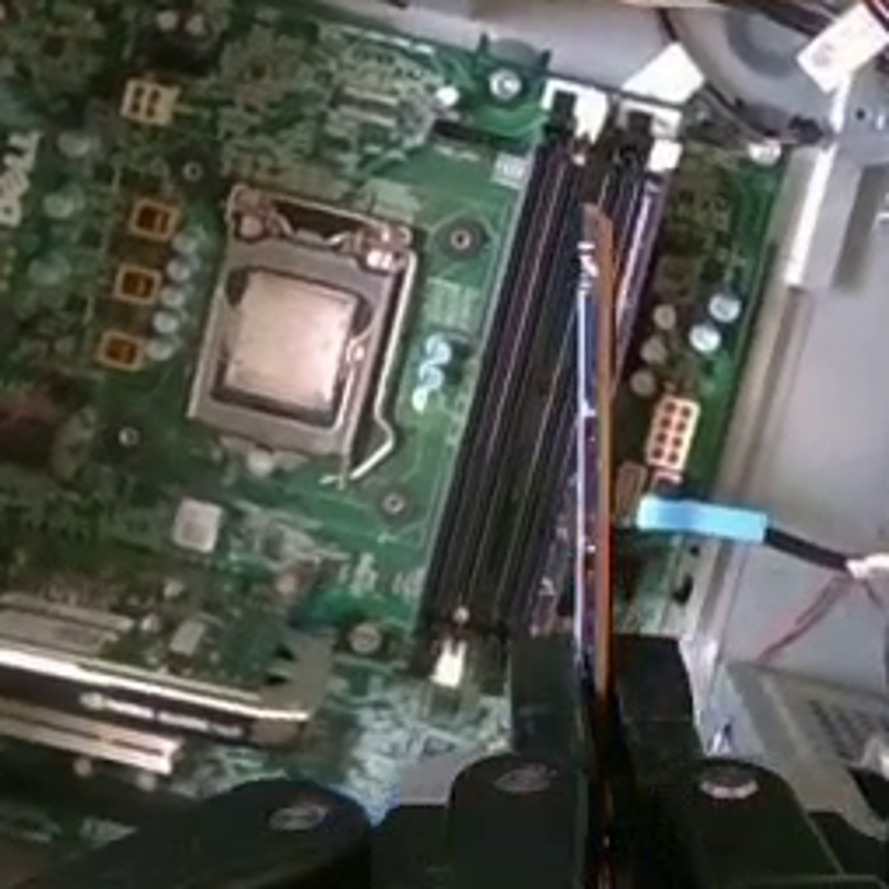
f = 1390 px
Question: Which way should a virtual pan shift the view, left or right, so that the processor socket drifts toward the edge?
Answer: Right

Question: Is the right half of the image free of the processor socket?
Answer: Yes

